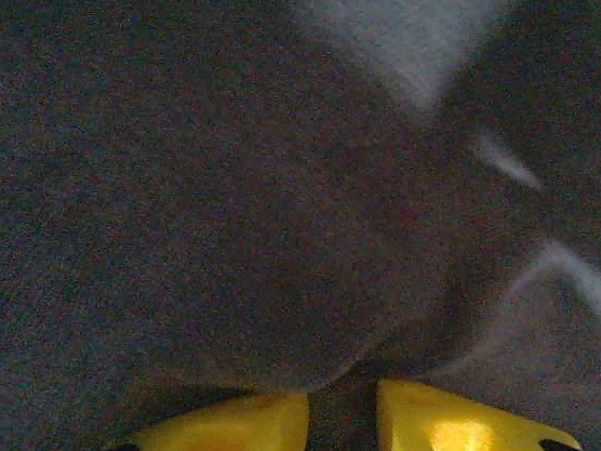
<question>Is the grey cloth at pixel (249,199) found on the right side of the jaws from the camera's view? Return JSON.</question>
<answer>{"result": false}</answer>
